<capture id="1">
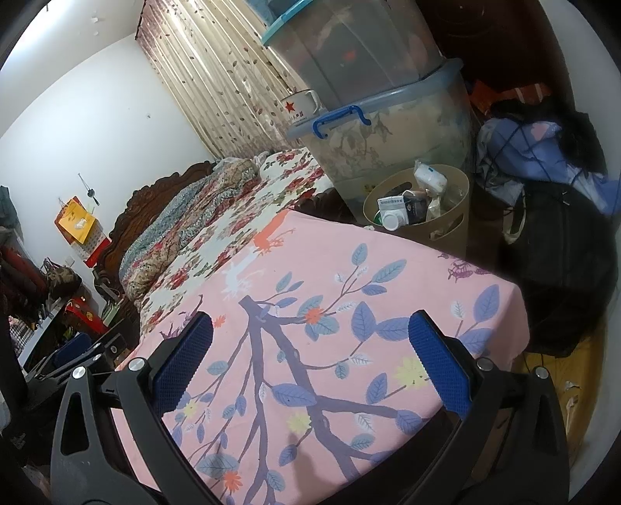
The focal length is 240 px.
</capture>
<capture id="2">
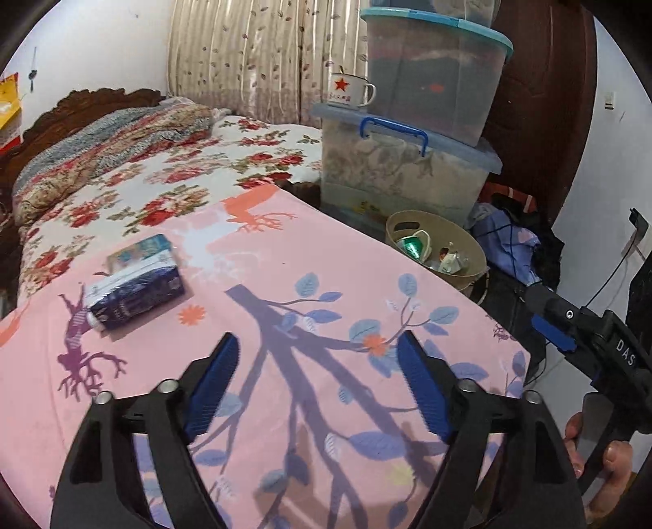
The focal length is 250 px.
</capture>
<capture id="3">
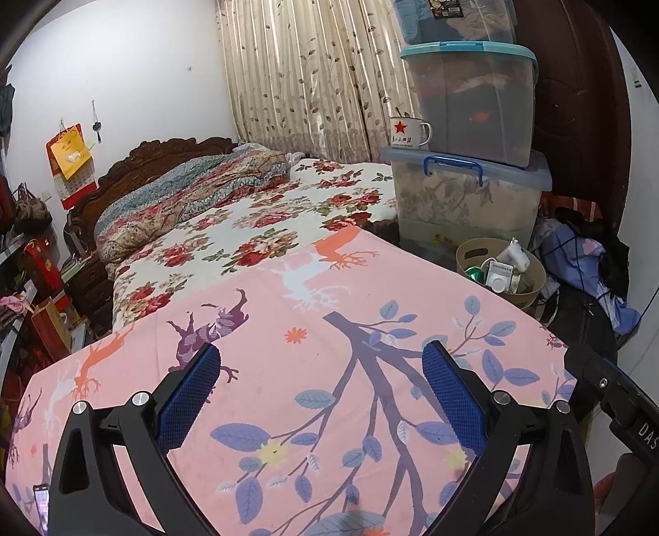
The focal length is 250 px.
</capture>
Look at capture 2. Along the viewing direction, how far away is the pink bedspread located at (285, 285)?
30.8 centimeters

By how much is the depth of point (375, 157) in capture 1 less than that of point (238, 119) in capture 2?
75.6 centimeters

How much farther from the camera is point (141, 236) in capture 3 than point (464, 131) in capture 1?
62.0 centimeters

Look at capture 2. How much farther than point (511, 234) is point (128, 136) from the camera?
37.0 centimeters

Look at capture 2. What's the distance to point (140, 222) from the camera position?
51.8 centimeters

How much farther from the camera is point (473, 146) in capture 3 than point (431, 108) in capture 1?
12.4 centimeters

